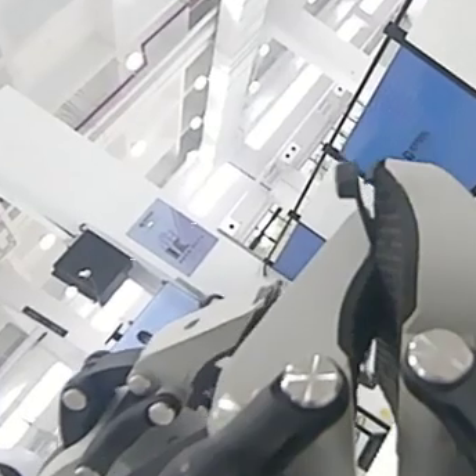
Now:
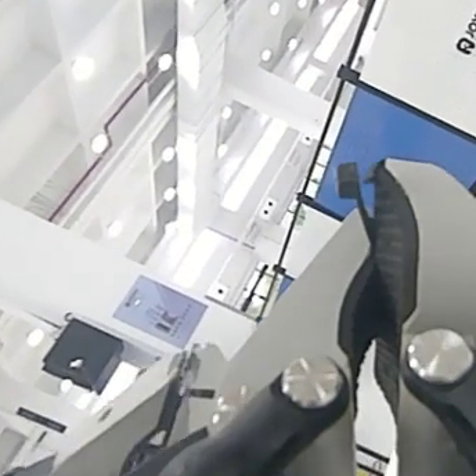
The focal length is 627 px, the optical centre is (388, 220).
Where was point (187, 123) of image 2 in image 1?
[223, 55]
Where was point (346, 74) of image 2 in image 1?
[393, 31]
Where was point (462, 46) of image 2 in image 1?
out of view
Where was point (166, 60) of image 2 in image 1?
out of view
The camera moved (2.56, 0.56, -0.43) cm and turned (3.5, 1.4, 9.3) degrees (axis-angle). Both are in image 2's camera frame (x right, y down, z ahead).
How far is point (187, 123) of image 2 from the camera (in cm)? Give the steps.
Match in image 1: (223, 55)
Lens distortion: small
With the camera's turn undone = (223, 55) rotated by (-3.5, -1.4, -9.3) degrees = (187, 124)
Parallax in y = 124 - 123 = 1 px, too small to triangulate
Estimated depth ≈ 750.3 cm
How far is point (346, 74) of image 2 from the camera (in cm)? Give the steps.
Match in image 1: (393, 31)
Lens distortion: small
With the camera's turn undone = (393, 31) rotated by (-3.5, -1.4, -9.3) degrees = (351, 75)
Parallax in x = 351 - 346 = 5 px, too small to triangulate
Estimated depth ≈ 339.6 cm
